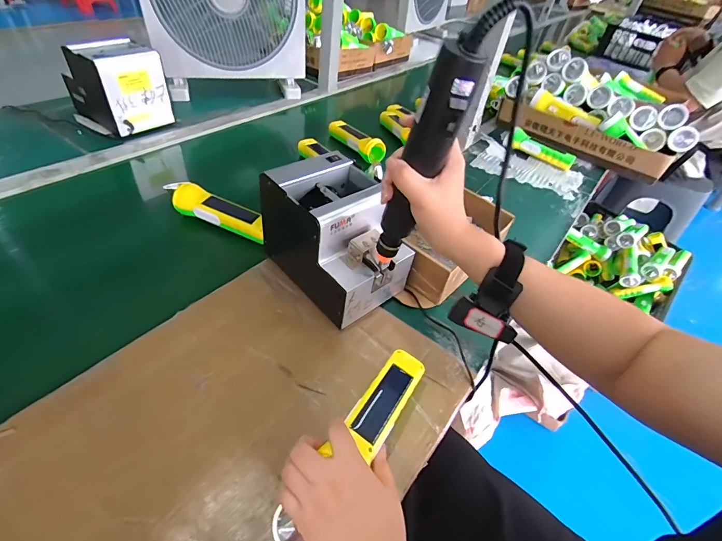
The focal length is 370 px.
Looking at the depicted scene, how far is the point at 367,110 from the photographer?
4.318ft

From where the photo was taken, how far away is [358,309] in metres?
0.482

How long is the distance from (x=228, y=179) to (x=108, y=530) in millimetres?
933

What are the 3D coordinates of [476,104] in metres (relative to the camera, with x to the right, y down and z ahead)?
(0.260, -0.373, 0.839)

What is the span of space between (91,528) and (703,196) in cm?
207.6

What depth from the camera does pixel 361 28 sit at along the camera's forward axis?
1231mm

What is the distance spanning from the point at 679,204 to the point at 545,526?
162.5cm

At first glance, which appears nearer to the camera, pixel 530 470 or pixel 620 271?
pixel 530 470

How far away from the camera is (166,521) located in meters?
0.325

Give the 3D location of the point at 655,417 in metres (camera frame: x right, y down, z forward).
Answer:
(0.249, 0.124, 0.317)

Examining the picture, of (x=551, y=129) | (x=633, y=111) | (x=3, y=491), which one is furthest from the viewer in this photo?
(x=551, y=129)

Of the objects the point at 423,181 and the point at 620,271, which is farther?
the point at 620,271

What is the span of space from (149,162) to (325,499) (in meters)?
0.819

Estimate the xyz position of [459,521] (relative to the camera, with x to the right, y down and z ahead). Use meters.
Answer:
(0.110, 0.281, 0.418)

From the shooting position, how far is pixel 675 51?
1359 mm

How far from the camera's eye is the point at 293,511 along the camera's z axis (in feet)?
1.012

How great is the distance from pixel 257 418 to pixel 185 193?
15.38 inches

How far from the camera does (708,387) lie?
293 millimetres

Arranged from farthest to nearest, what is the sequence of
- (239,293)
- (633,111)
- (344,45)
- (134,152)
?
1. (344,45)
2. (633,111)
3. (134,152)
4. (239,293)

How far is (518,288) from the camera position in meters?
0.360

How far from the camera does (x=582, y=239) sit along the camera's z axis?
1261mm

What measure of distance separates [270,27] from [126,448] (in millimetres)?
948

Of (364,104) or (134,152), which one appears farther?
(364,104)
